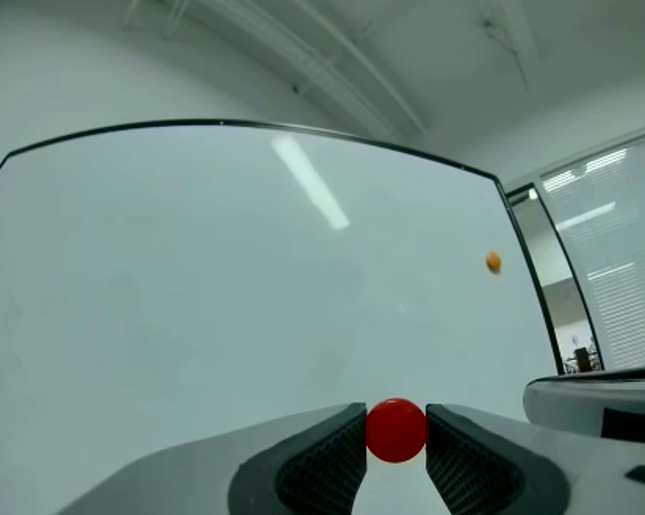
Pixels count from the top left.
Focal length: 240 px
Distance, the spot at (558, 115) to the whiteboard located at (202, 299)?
Around 2.317 meters.

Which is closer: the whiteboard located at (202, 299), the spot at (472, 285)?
The whiteboard located at (202, 299).

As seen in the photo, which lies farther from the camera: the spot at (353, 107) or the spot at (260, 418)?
The spot at (353, 107).

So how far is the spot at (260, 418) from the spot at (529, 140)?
Around 2.174 meters.

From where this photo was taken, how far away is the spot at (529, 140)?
Around 1.263 meters.

